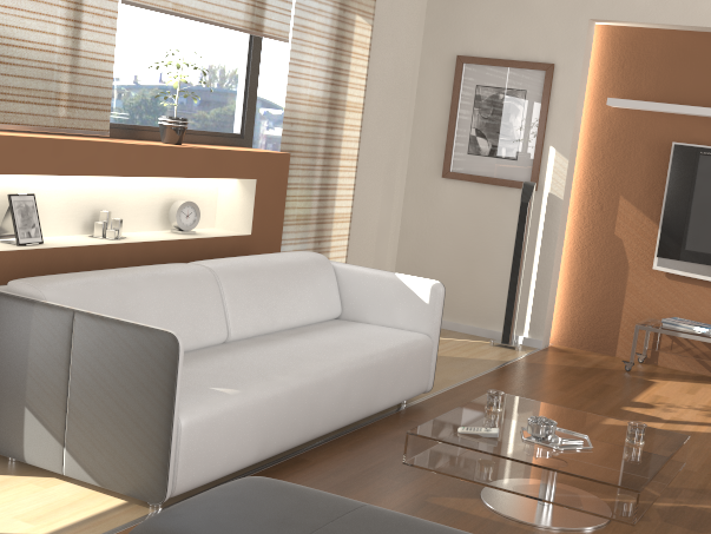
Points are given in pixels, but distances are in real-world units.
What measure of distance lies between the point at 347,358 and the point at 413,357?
0.64 meters

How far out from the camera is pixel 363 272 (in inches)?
222

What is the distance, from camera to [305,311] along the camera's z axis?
17.6ft

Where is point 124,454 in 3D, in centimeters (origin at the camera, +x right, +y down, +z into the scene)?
(-80, 65, 366)

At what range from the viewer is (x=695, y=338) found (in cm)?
669

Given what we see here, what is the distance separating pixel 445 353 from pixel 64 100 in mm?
3171

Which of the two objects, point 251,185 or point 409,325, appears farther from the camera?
point 251,185

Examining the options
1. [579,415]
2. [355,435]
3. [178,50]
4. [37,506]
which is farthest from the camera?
[178,50]

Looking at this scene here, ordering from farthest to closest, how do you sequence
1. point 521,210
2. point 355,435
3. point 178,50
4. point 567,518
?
point 521,210 → point 178,50 → point 355,435 → point 567,518

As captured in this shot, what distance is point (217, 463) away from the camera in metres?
3.84

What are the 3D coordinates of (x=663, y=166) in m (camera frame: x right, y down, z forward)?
(2.13, -0.69, 7.15)

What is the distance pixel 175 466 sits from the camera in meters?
3.64

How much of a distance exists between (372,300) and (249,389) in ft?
5.64

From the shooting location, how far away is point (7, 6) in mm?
4311

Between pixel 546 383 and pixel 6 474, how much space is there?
3433 mm

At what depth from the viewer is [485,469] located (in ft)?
13.0

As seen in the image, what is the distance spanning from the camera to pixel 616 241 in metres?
7.34

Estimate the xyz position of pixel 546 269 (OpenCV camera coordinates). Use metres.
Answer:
(1.35, 0.02, 7.35)

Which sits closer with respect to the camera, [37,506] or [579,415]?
[37,506]

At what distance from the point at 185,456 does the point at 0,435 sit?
775 millimetres

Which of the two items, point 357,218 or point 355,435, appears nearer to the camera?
point 355,435

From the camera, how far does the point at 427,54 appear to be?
767 centimetres

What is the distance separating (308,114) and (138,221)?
144 centimetres
